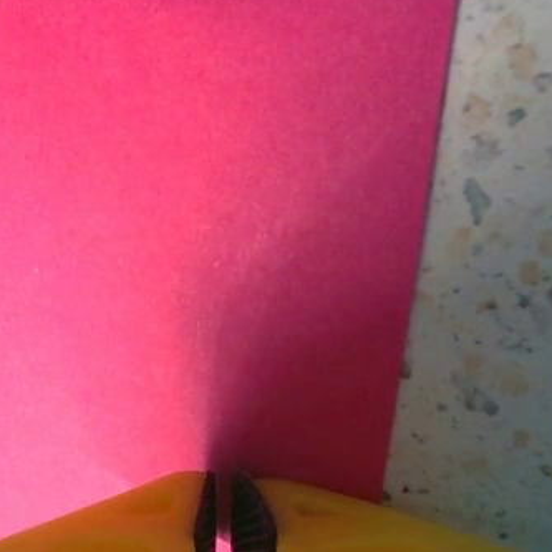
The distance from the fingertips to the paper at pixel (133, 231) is 4.2 centimeters.
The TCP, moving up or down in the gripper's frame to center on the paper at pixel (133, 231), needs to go 3.8 centimeters up.
